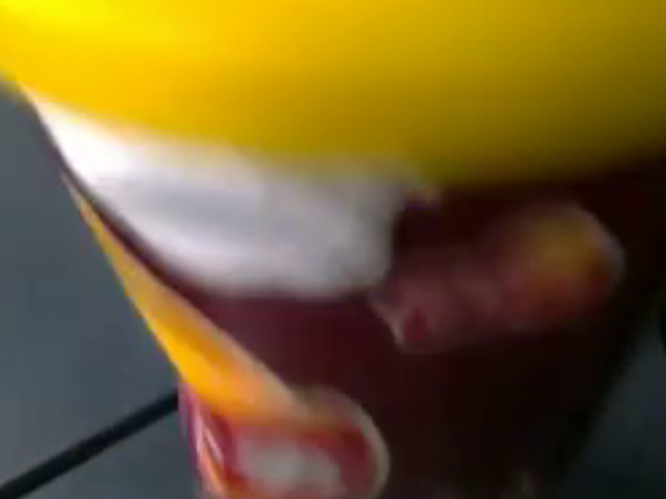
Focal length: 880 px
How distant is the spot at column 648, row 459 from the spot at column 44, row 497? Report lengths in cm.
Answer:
Just about 16 cm.
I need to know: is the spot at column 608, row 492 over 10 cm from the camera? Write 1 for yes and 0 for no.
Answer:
1
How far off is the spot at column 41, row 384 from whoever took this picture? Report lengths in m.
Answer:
The spot at column 41, row 384 sits about 0.26 m away.
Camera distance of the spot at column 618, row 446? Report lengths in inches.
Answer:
Depth: 10 in.
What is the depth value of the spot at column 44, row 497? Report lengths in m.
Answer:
I'd estimate 0.24 m.
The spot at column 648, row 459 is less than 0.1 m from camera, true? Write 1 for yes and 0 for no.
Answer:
0
